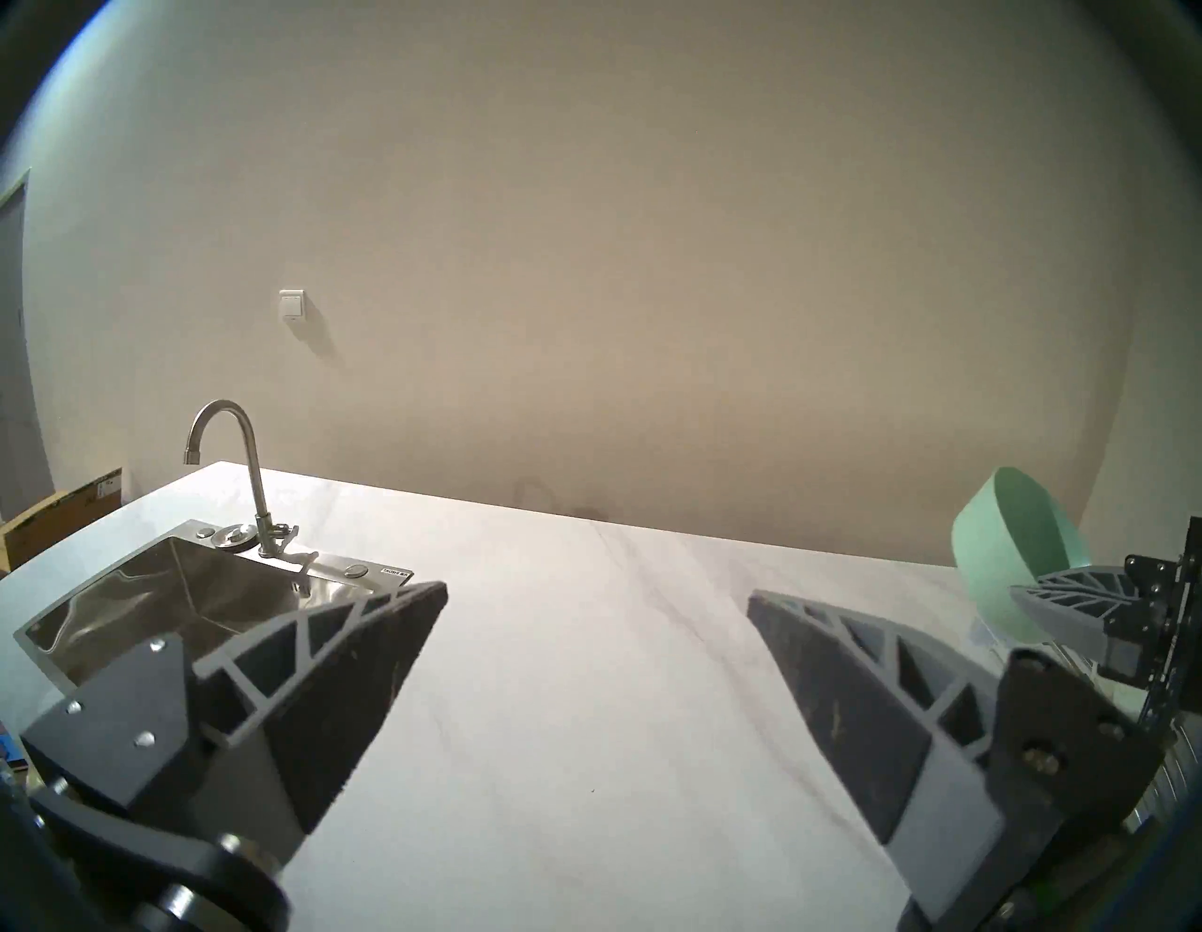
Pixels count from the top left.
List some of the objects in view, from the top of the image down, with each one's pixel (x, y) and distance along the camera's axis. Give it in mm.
white wall switch: [292, 303], 1137 mm
metal faucet: [269, 533], 722 mm

